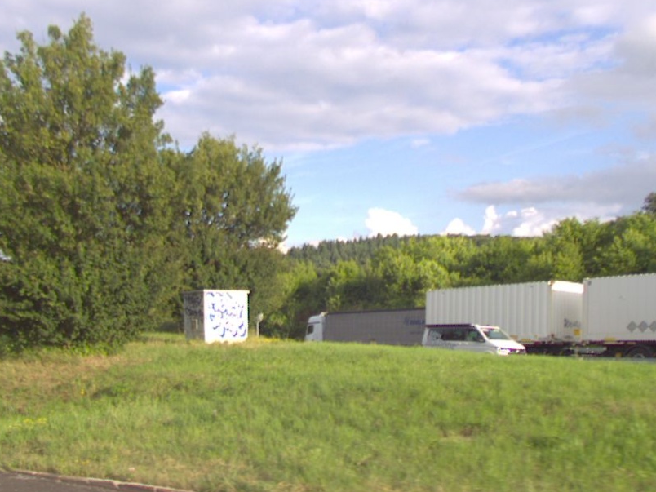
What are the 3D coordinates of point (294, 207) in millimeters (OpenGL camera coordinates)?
(-1285, 1337, -29983)

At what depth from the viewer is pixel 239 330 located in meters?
22.8

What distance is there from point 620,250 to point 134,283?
7218 cm

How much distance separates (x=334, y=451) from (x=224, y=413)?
10.2 ft

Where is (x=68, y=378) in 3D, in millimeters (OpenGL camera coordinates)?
(-5578, -2760, -16927)

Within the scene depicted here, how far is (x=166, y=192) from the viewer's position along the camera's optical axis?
1807 cm

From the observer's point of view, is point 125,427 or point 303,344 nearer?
point 125,427

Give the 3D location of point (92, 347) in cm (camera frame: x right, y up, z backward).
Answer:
(-560, -234, -1881)

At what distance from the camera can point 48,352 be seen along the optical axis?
59.5ft

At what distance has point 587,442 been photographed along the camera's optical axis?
27.4 ft

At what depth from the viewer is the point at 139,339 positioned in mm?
19143

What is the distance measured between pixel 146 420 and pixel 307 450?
3098 millimetres

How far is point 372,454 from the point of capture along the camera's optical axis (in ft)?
27.4

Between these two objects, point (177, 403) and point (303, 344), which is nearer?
point (177, 403)

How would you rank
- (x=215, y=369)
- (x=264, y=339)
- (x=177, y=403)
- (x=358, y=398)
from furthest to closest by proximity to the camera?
(x=264, y=339) > (x=215, y=369) > (x=177, y=403) > (x=358, y=398)

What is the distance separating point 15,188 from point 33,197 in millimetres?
551

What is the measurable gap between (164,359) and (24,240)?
4.16m

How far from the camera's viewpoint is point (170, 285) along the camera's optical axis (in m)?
18.5

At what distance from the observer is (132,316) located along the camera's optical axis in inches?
733

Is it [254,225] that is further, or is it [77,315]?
[254,225]

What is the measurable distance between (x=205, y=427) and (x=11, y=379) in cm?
870

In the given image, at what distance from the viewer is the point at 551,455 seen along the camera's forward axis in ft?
25.9

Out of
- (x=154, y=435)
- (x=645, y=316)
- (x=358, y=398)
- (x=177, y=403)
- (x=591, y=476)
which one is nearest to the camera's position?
(x=591, y=476)
